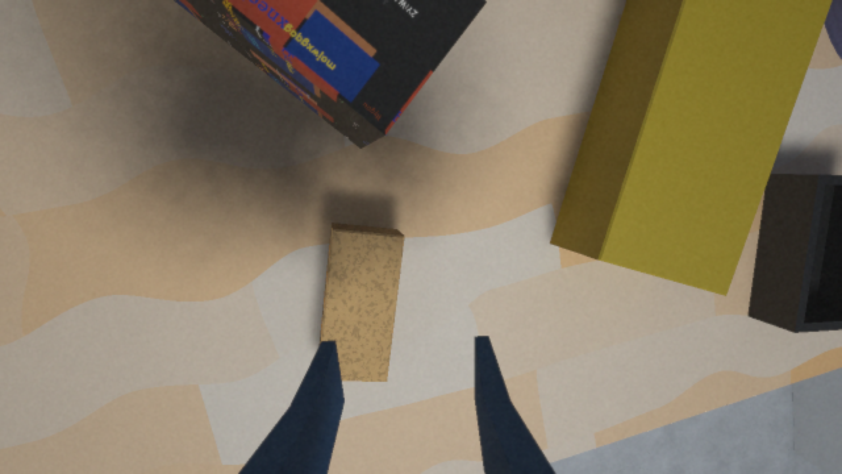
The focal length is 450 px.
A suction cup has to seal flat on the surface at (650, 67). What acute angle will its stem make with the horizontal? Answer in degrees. 0°
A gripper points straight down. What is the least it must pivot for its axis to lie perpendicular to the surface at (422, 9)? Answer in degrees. 0°
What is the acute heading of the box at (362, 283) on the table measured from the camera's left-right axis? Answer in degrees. 83°
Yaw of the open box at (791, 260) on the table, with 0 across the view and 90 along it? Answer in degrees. 89°
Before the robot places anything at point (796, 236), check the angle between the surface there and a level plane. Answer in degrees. 90°
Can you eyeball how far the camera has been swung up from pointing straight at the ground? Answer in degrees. 15°
